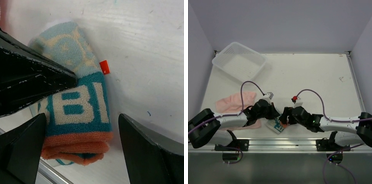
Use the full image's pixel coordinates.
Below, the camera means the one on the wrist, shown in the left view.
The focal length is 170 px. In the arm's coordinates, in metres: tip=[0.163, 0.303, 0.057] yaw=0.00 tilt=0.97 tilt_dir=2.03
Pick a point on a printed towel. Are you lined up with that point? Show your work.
Printed towel: pixel (76, 107)
Going straight down, the gripper lands at: (82, 117)
Error right in the picture ≈ -0.004 m
Error up in the picture ≈ 0.009 m
Picture right, in the arm's axes = (cos(yaw), sin(yaw)) = (cos(0.00), sin(0.00)) = (1.000, 0.000)
Picture up, in the arm's axes = (-sin(yaw), cos(yaw)) = (0.000, 1.000)
Move = error right · picture right + error up · picture up = -0.004 · (1.000, 0.000) + 0.009 · (0.000, 1.000) = (-0.004, 0.009) m
Target = tip + move = (0.163, 0.303) + (-0.004, 0.009) = (0.159, 0.312) m
Distance to move = √((-0.004)² + 0.009²) = 0.010 m
Lined up (within 0.02 m)? 0.010 < 0.02, so yes
